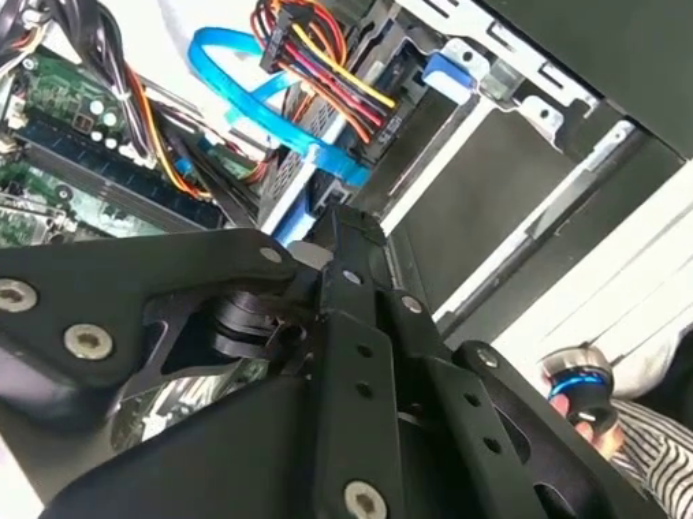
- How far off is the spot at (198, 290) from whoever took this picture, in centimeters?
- 9.4 cm from the camera.
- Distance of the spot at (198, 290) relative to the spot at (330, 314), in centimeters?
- About 2.4 cm apart.
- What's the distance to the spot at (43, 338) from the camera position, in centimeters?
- It's roughly 6.5 cm from the lens.
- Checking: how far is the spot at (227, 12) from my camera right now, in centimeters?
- 31.4 cm from the camera.
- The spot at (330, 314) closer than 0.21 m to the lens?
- Yes.
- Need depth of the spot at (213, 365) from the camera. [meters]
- I'd say 0.104 m.
